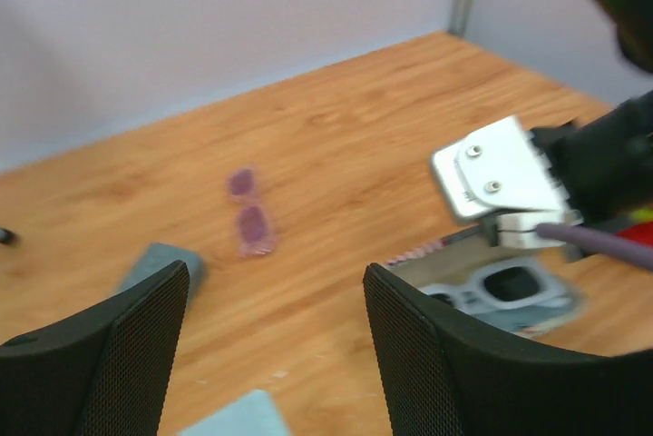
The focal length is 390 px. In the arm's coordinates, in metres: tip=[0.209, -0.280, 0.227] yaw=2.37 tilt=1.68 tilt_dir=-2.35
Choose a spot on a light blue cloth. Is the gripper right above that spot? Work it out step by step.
Light blue cloth: at (248, 418)
Spot straight below the gripper: below the picture
Error right in the picture ~ -0.042 m
Error up in the picture ~ 0.025 m
Picture right, in the arm's axes = (cos(yaw), sin(yaw)) = (cos(2.37), sin(2.37)) = (-0.717, 0.697)
Picture up, in the arm's axes = (-sin(yaw), cos(yaw)) = (-0.697, -0.717)
Move = error right * picture right + error up * picture up = -0.042 * (-0.717, 0.697) + 0.025 * (-0.697, -0.717) = (0.013, -0.047) m
Target = tip + move = (0.209, -0.280) + (0.013, -0.047) = (0.222, -0.327) m
Length of the move = sqrt(0.013**2 + (-0.047)**2) = 0.049 m
Lined up (within 0.02 m)? 0.049 >= 0.02, so no
